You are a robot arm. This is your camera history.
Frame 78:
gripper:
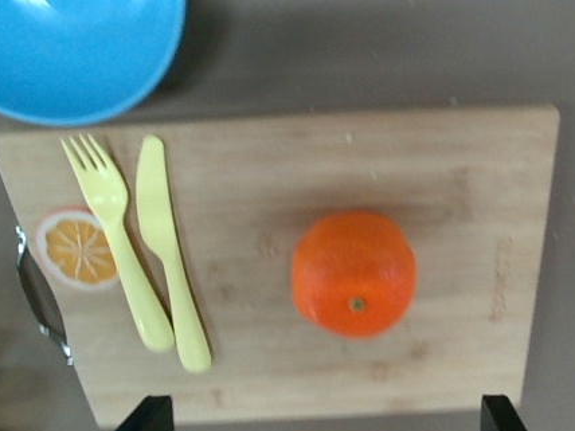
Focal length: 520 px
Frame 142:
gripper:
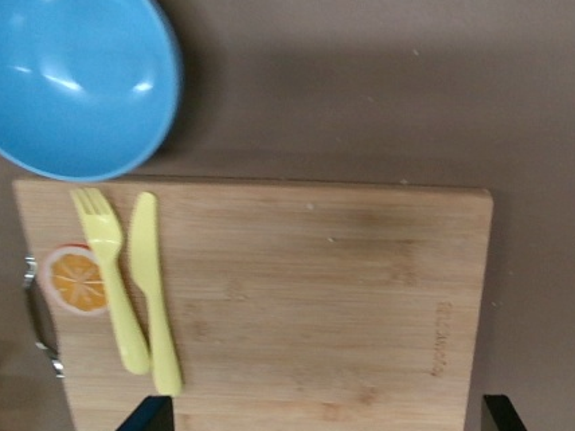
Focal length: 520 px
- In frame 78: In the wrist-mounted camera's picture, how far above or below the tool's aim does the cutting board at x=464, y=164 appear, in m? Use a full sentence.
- From the hand camera's perspective, the cutting board at x=464, y=164 is offset from the gripper centerline by 0.076 meters up.
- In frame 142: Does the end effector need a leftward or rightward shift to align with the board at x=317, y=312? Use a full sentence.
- With the gripper as reference, the board at x=317, y=312 sits to the left.
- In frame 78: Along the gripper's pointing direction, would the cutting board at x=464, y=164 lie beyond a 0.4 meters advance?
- No
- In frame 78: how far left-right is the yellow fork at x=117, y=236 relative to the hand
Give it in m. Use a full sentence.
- The lateral move that lines the hand up with the yellow fork at x=117, y=236 is 0.140 meters to the left.
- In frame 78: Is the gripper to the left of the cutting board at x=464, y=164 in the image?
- Yes
